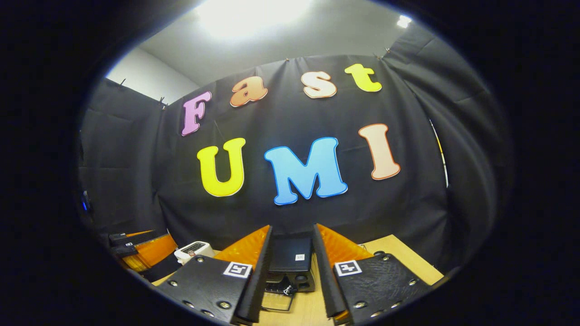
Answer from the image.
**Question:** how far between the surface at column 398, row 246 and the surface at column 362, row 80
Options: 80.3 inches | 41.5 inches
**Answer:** 41.5 inches

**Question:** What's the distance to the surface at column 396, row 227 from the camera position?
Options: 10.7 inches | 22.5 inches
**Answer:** 22.5 inches

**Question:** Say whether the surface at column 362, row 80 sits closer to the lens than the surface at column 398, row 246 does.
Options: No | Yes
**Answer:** No

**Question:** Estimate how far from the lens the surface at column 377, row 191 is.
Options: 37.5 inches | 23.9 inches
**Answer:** 23.9 inches

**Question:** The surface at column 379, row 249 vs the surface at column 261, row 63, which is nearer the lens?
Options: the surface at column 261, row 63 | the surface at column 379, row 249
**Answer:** the surface at column 379, row 249

